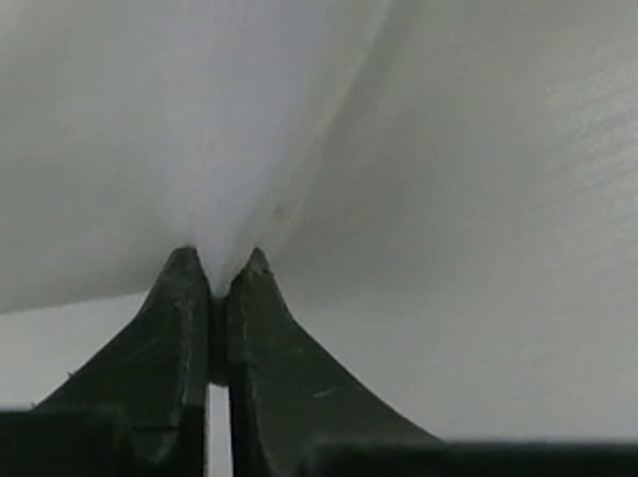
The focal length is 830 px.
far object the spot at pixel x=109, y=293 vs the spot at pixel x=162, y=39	The spot at pixel x=109, y=293
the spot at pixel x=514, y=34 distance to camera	12 cm
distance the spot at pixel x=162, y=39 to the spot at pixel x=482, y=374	8 cm
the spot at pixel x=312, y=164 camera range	14 cm
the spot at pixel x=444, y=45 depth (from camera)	12 cm
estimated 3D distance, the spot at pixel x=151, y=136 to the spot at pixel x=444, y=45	5 cm
